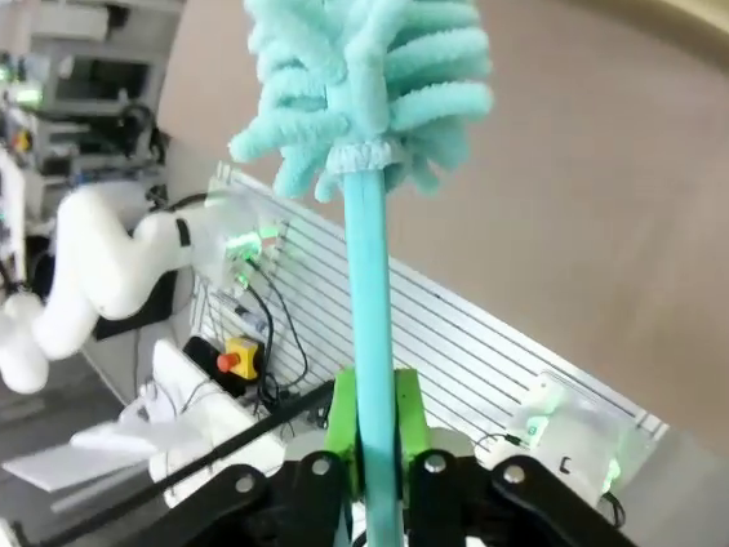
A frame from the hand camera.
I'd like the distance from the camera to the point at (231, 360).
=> 1001 mm
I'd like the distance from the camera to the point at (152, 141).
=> 2199 mm
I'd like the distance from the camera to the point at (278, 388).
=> 1027 mm
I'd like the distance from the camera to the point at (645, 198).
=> 462 mm
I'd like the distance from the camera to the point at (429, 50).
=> 100 mm
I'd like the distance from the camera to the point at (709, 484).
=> 1143 mm
